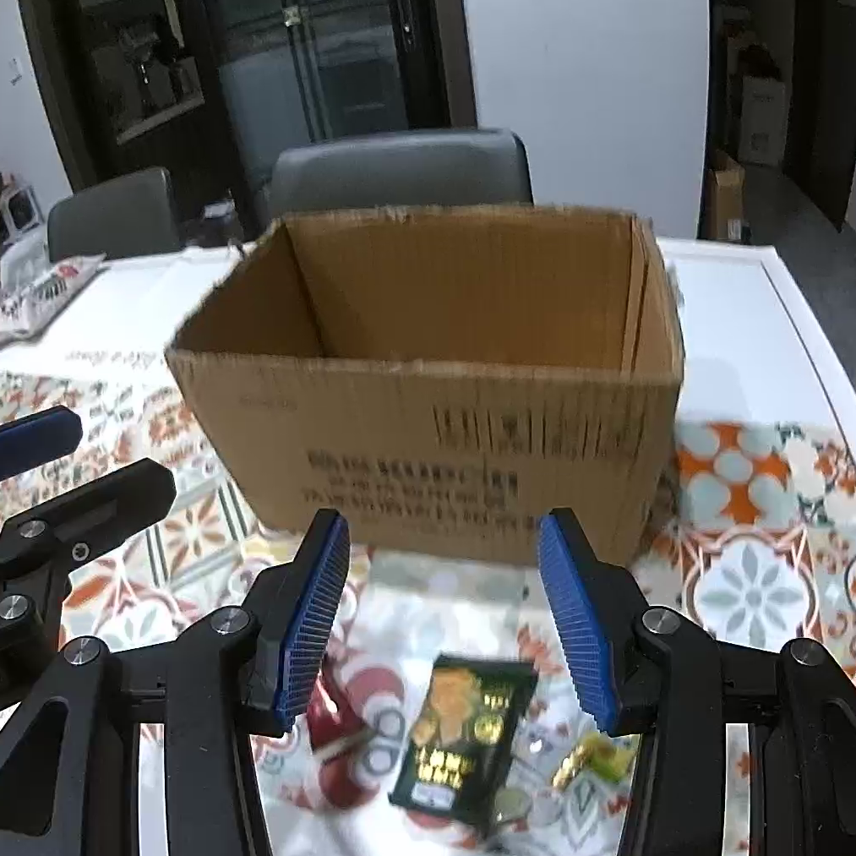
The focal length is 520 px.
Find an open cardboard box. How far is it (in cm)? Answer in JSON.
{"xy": [437, 383], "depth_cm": 19.3}
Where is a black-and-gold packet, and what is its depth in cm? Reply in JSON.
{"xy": [466, 738], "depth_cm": 20.1}
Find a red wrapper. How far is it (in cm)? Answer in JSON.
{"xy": [331, 716], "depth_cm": 22.6}
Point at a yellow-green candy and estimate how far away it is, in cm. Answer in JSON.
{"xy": [593, 763], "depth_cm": 19.3}
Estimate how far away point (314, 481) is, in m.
0.263
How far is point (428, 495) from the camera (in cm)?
24.8
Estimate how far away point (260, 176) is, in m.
1.579
